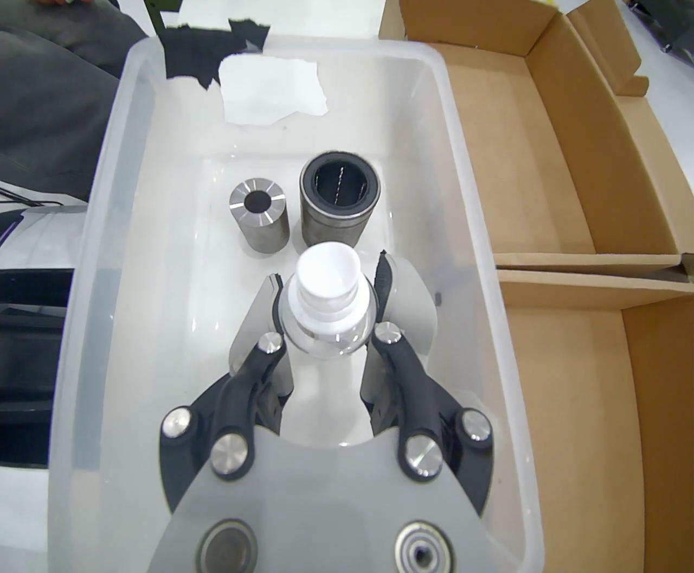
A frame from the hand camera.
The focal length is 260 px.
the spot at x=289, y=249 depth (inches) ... 8.7
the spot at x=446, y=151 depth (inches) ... 6.0
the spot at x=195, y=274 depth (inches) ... 8.2
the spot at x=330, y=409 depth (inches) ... 7.6
